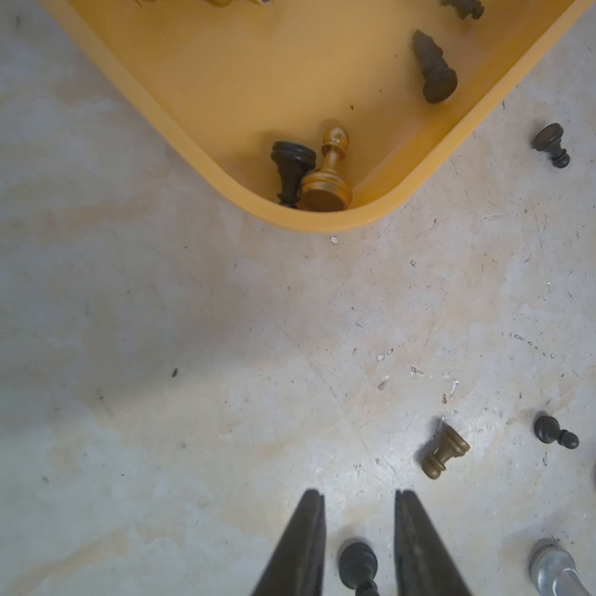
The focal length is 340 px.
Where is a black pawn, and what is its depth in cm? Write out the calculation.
Position in the image: (358, 563)
Opposite edges: (338, 568), (377, 566)
Apparent size = sqrt((377 - 338)^2 + (568 - 566)^2) = 39 px
Real size ≈ 2.0 cm
Distance from the camera = focal length * real size / apparent size = 340 * 2.0 / 39 = 17.4 cm
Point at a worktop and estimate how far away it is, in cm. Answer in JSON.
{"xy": [61, 356], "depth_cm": 15.0}
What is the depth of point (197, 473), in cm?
16.4
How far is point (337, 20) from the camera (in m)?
0.17
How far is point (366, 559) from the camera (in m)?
0.18
